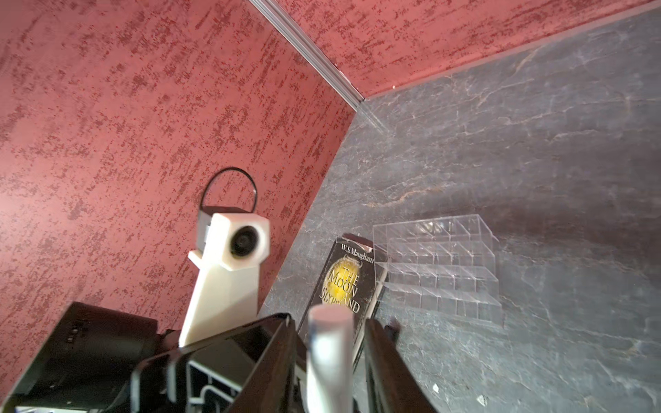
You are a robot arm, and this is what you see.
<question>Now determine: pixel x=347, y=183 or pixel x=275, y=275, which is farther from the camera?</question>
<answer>pixel x=275, y=275</answer>
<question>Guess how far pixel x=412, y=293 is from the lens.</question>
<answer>0.342 meters</answer>
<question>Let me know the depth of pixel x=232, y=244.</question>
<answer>0.143 meters</answer>
